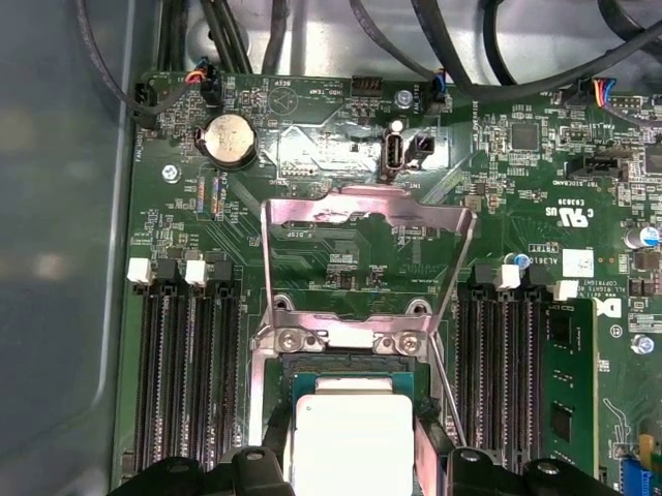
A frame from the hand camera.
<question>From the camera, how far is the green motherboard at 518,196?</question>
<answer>172 mm.</answer>
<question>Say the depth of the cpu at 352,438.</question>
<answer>142 mm.</answer>
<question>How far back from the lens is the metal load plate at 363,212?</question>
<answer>169 mm.</answer>
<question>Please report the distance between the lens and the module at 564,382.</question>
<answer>148 mm.</answer>
